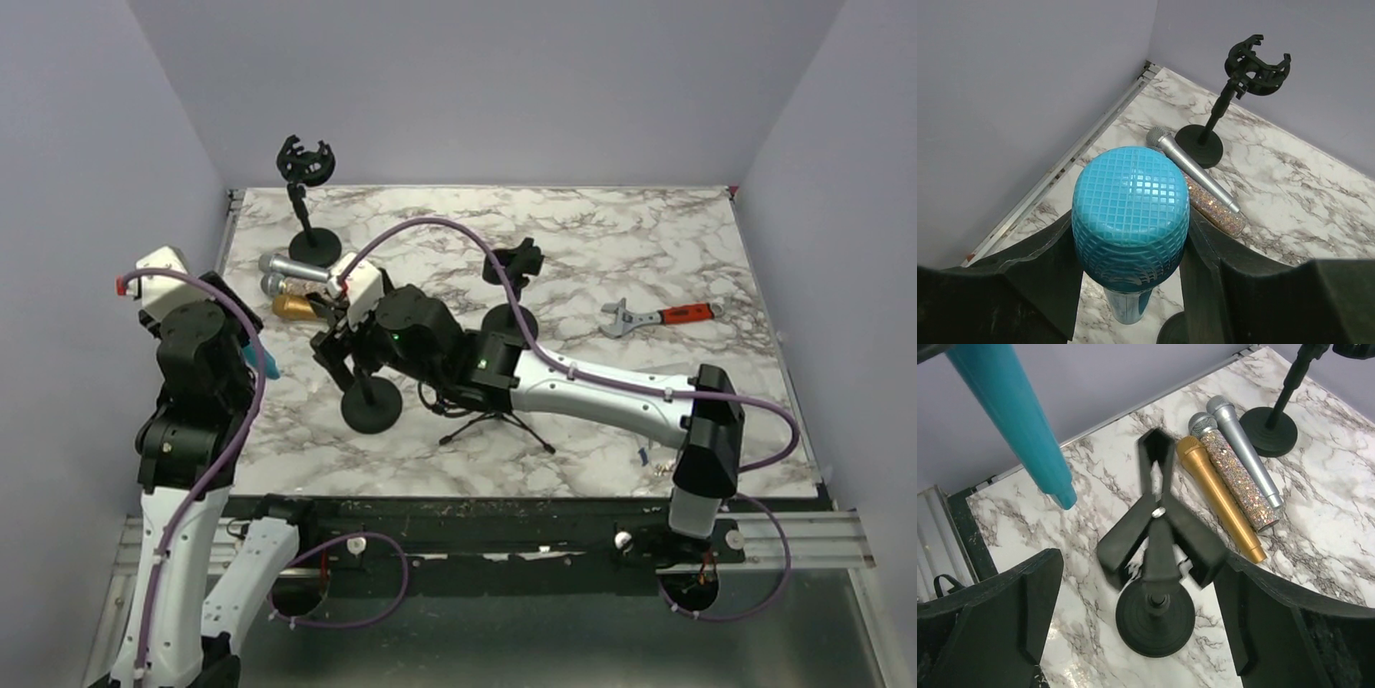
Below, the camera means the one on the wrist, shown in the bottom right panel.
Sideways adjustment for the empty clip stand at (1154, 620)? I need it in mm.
16 mm right
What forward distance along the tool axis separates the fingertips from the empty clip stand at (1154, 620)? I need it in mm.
56 mm
